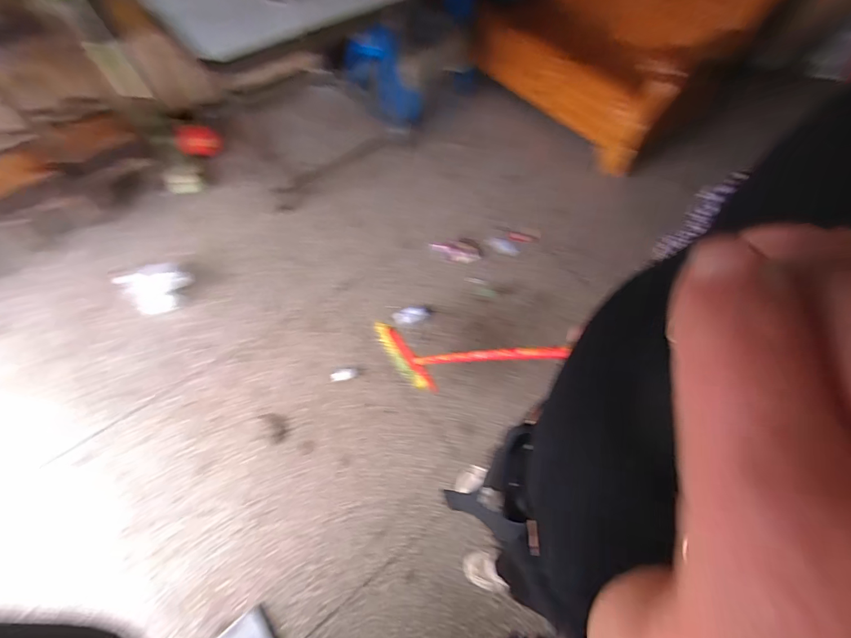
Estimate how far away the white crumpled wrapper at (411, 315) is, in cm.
154.8
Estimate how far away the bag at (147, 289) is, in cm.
158.7
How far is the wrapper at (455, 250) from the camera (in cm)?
170.3
